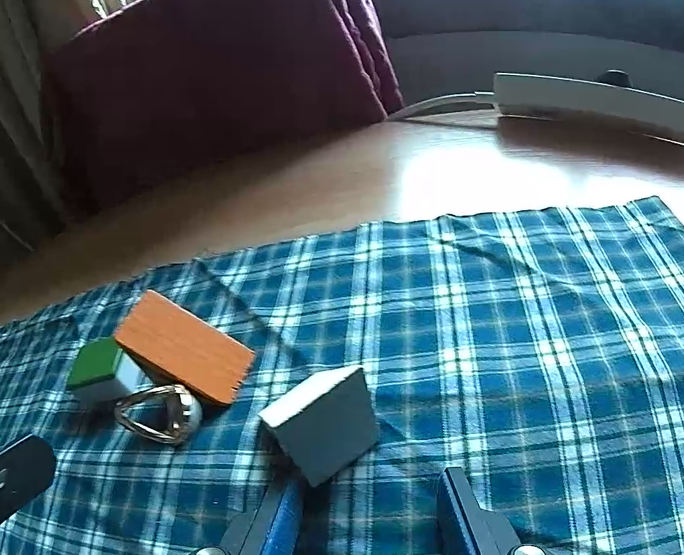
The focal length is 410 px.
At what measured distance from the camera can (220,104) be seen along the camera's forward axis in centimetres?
40.3

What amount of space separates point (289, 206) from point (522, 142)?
18.6 cm

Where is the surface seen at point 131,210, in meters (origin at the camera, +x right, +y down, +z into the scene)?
(-0.218, -0.080, 0.390)

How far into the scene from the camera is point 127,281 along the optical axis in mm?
272

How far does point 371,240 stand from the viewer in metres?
0.224

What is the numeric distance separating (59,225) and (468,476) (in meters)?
0.812

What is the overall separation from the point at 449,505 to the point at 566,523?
43 mm

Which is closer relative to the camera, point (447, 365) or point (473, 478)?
point (473, 478)

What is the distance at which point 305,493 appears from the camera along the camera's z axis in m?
0.123

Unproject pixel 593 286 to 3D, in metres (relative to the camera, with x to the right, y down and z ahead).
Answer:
(0.115, -0.001, 0.165)

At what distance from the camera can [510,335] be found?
0.155m

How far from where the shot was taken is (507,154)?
281 millimetres

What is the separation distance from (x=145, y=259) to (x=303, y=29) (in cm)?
25.3

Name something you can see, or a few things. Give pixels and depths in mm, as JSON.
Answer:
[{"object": "white power strip", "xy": [599, 105], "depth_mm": 271}, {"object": "grey block", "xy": [327, 426], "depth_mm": 116}, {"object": "orange block", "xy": [183, 346], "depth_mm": 167}, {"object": "wooden table", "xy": [505, 169], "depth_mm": 263}]

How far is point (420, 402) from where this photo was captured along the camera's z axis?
0.460ft

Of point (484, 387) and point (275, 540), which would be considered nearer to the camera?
point (275, 540)

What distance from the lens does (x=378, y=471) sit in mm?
124

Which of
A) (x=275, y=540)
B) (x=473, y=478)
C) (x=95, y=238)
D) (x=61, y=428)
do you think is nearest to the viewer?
(x=275, y=540)
